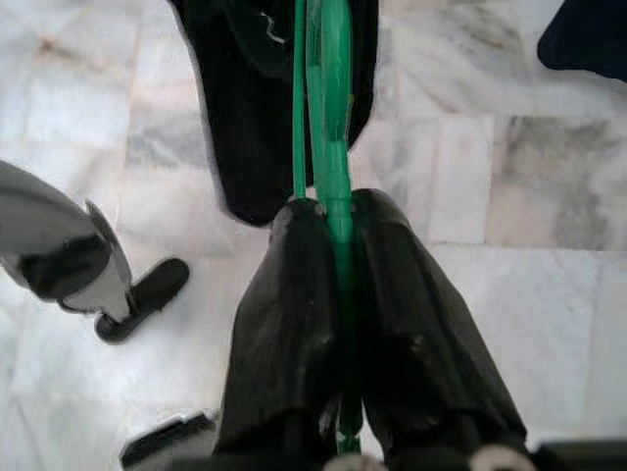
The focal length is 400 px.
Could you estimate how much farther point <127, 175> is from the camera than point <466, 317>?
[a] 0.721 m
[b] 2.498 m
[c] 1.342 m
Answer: [a] 0.721 m
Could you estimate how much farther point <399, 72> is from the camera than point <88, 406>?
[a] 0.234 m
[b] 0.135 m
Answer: [a] 0.234 m
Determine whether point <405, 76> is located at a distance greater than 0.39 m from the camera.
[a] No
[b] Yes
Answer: [b] Yes
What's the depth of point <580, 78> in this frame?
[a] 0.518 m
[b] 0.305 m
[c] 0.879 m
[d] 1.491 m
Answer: [c] 0.879 m
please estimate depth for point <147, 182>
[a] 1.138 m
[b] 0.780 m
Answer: [b] 0.780 m
